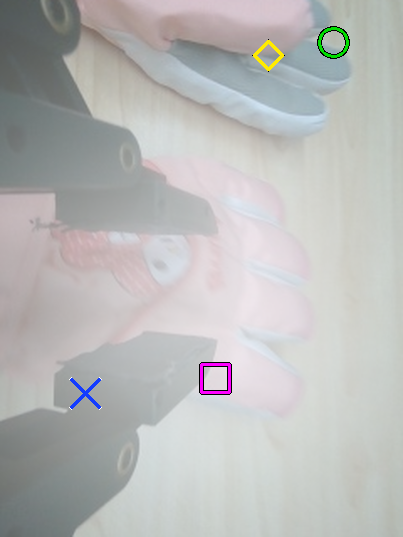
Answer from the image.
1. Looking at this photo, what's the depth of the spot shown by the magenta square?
14.5 centimetres
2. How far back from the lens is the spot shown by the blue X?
7.8 centimetres
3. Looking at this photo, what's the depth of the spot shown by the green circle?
24.1 centimetres
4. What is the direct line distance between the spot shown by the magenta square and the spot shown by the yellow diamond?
15.0 centimetres
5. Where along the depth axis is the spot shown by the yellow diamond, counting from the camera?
17.0 centimetres
